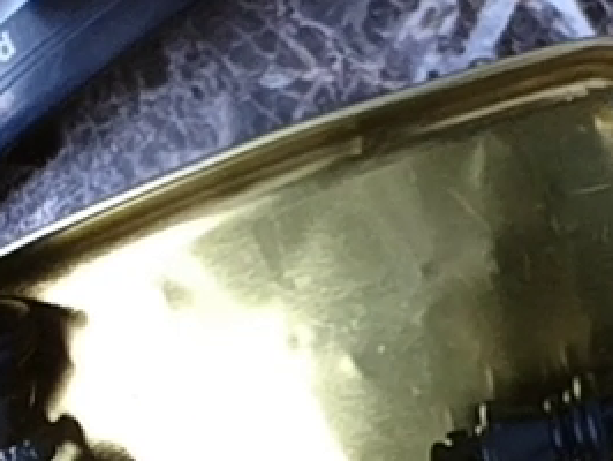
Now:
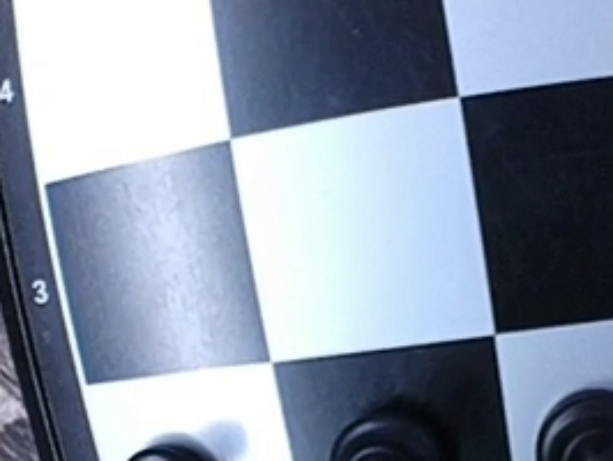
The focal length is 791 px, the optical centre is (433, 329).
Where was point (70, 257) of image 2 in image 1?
out of view
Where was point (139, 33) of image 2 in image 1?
out of view
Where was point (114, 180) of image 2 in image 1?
out of view
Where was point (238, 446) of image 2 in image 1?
out of view
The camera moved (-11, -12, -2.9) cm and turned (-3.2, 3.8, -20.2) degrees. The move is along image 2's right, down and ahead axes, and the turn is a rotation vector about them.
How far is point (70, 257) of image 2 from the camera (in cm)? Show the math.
In image 1: out of view, so can't triangulate
Estimated depth ~ 10.9 cm
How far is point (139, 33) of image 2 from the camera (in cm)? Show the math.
In image 1: out of view, so can't triangulate
Estimated depth ~ 10.1 cm
